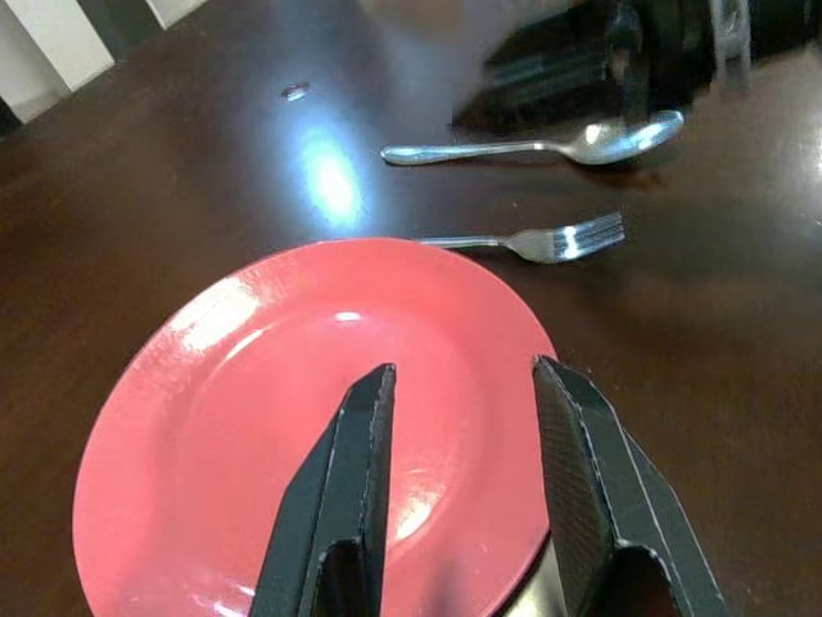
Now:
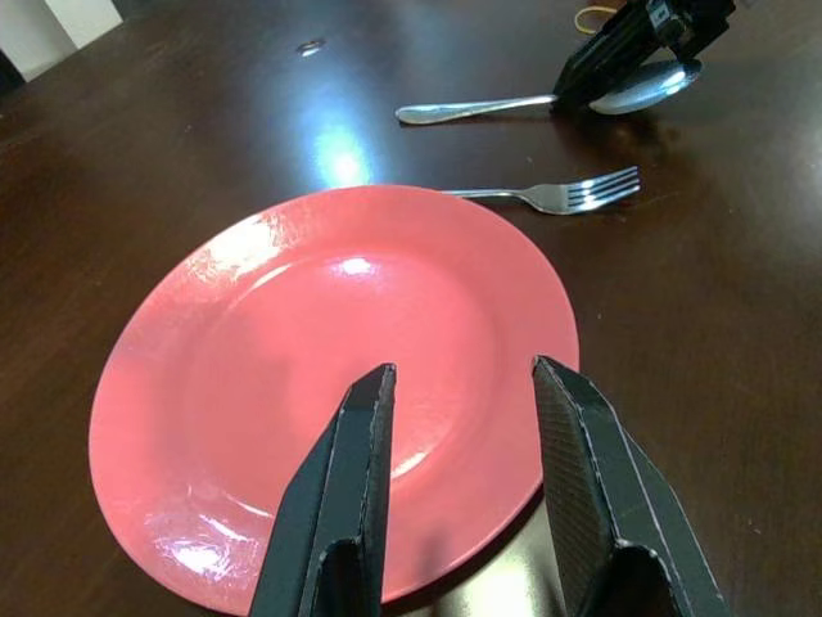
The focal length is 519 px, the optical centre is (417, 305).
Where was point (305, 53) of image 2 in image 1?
[290, 97]
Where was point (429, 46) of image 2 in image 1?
[413, 90]
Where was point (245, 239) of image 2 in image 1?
[232, 296]
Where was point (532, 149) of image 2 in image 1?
[517, 195]
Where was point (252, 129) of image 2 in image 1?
[239, 177]
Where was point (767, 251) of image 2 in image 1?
[753, 299]
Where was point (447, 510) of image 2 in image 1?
[441, 586]
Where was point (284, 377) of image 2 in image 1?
[273, 441]
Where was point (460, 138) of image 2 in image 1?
[446, 184]
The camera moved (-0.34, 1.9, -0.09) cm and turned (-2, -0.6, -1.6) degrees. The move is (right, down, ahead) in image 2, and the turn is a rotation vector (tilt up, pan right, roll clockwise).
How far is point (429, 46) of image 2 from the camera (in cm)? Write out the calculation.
Match in image 1: (413, 90)
Lens distortion: small
With the camera's turn undone = (413, 90) rotated by (2, 0.6, 1.6) degrees = (425, 68)
Parallax in y = 68 - 46 = 22 px
Pixels from centre = 68 - 305 = -237 px
Depth = (focal length * move down - pixels from centre * move ahead) / parallax = (519 * 1.9 - (-237) * (-0.09)) / 22 = (986.1 - 21.33) / 22 = 964.77 / 22 = 43.9 cm
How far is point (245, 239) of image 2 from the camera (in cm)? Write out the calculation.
Match in image 1: (232, 296)
Lens distortion: small
With the camera's turn undone = (232, 296) rotated by (2, 0.6, 1.6) degrees = (238, 273)
Parallax in y = 273 - 239 = 34 px
Pixels from centre = 273 - 305 = -32 px
Depth = (focal length * move down - pixels from centre * move ahead) / parallax = (519 * 1.9 - (-32) * (-0.09)) / 34 = (986.1 - 2.88) / 34 = 983.22 / 34 = 28.9 cm
